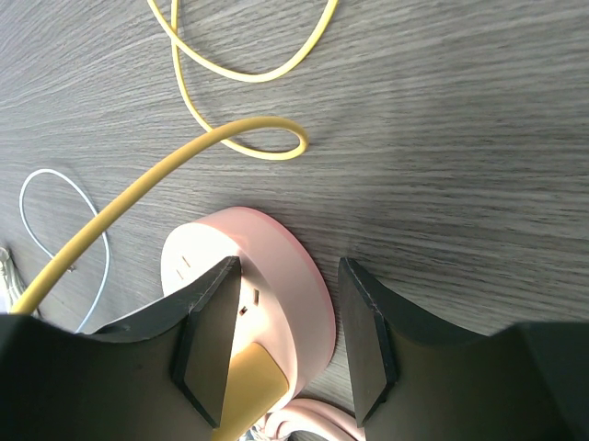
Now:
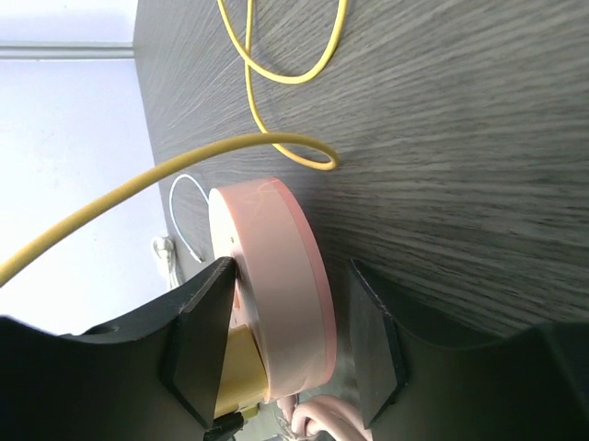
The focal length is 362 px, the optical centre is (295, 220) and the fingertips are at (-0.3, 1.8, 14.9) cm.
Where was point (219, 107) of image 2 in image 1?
[111, 92]
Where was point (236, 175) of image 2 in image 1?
[138, 172]
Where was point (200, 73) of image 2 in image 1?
[72, 47]
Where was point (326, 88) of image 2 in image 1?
[297, 90]
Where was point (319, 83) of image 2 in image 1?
[288, 83]
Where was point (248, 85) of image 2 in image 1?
[177, 70]
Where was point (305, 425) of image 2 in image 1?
[278, 429]
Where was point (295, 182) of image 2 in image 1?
[244, 181]
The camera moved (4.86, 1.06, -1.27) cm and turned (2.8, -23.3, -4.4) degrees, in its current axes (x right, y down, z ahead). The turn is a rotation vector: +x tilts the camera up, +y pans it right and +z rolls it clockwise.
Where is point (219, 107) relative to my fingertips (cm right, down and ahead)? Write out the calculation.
Match in image 1: (111, 92)
Lens distortion: small
Without the rotation = (111, 92) rotated by (-2.8, 23.3, 4.4) degrees = (281, 117)
Disparity in x = 281 - 219 = 62 px
Pixels from centre = 281 - 295 = -14 px
Depth = (focal length × move right - pixels from centre × move ahead) / disparity = (362 × 4.86 - (-14) × (-1.27)) / 62 = (1759.32 - 17.78) / 62 = 1741.54 / 62 = 28.1 cm
Right of the camera = (x - centre x) × depth / focal length = (219 - 295) × 28.1 / 362 = -5.9 cm
Down from the camera = (y - centre y) × depth / focal length = (107 - 220) × 28.1 / 362 = -8.8 cm
Offset = (right, down, depth) - fingertips = (-5.9, -8.8, 28.1) - (-0.3, 1.8, 14.9) = (-5.6, -10.6, 13.2) cm
If I closed now, would that point be between the fingertips? no
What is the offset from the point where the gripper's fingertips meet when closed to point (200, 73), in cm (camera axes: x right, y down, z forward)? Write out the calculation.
Match in image 1: (72, 47)
Lens distortion: small
Without the rotation = (72, 47) rotated by (-2.8, 23.3, 4.4) degrees = (255, 81)
Disparity in x = 255 - 200 = 55 px
Pixels from centre = 255 - 295 = -40 px
Depth = (focal length × move right - pixels from centre × move ahead) / disparity = (362 × 4.86 - (-40) × (-1.27)) / 55 = (1759.32 - 50.8) / 55 = 1708.52 / 55 = 31.1 cm
Right of the camera ≈ -8.3 cm
Down from the camera ≈ -12.7 cm
Offset = (right, down, depth) - fingertips = (-8.3, -12.7, 31.1) - (-0.3, 1.8, 14.9) = (-8.0, -14.5, 16.2) cm
If I closed now, would that point be between the fingertips? no
